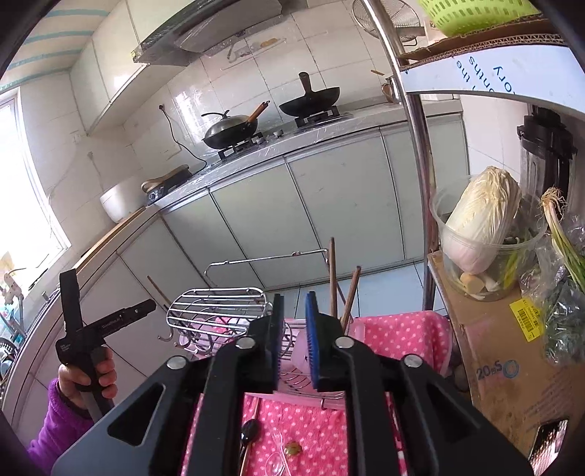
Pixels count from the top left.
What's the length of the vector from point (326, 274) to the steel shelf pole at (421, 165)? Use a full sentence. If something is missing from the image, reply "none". distance from point (326, 274) to the steel shelf pole at (421, 165) is roughly 87.4 centimetres
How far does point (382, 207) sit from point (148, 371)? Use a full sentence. Measured in 3D, the distance from point (148, 371) to point (382, 207) is 130.2 centimetres.
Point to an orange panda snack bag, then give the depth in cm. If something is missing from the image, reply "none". none
